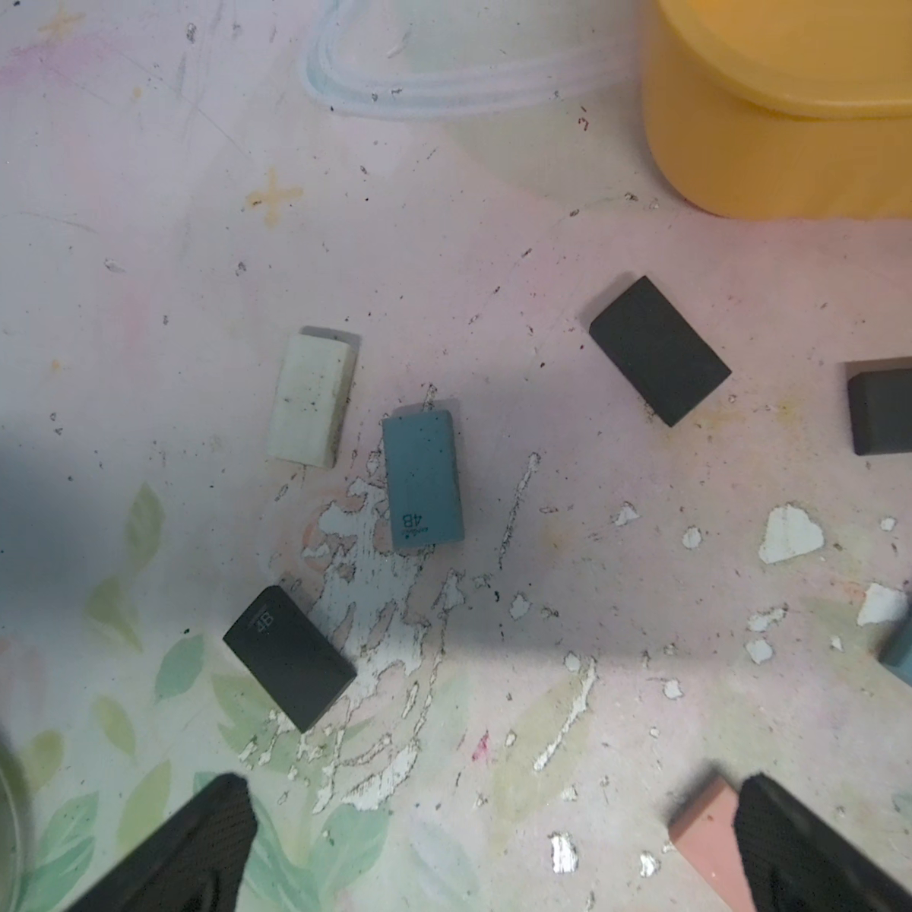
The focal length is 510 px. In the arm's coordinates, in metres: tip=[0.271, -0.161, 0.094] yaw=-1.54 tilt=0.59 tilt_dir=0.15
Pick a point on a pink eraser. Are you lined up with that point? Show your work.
Pink eraser: pixel (703, 837)
Going straight down, the gripper lands at: (520, 662)
Error right in the image ≈ 0.057 m
Error up in the image ≈ -0.047 m
Image right, in the arm's axes = (cos(yaw), sin(yaw)) = (cos(-1.54), sin(-1.54)) = (0.031, -1.000)
Image up, in the arm's axes = (-sin(yaw), cos(yaw)) = (1.000, 0.031)
Move = error right × image right + error up × image up = 0.057 × (0.031, -1.000) + (-0.047) × (1.000, 0.031) = (-0.045, -0.058) m
Goal = tip + move = (0.271, -0.161) + (-0.045, -0.058) = (0.226, -0.219) m
Length of the move = √((-0.045)² + (-0.058)²) = 0.073 m
Lined up (within 0.02 m)? 0.073 ≥ 0.02, so no
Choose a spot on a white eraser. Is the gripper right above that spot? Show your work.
White eraser: pixel (315, 397)
Going straight down, the gripper lands at: (520, 662)
Error right in the image ≈ -0.073 m
Error up in the image ≈ 0.087 m
Image right, in the arm's axes = (cos(yaw), sin(yaw)) = (cos(-1.54), sin(-1.54)) = (0.031, -1.000)
Image up, in the arm's axes = (-sin(yaw), cos(yaw)) = (1.000, 0.031)
Move = error right × image right + error up × image up = -0.073 × (0.031, -1.000) + 0.087 × (1.000, 0.031) = (0.085, 0.076) m
Goal = tip + move = (0.271, -0.161) + (0.085, 0.076) = (0.356, -0.085) m
Length of the move = √(0.085² + 0.076²) = 0.114 m
Lined up (within 0.02 m)? 0.114 ≥ 0.02, so no
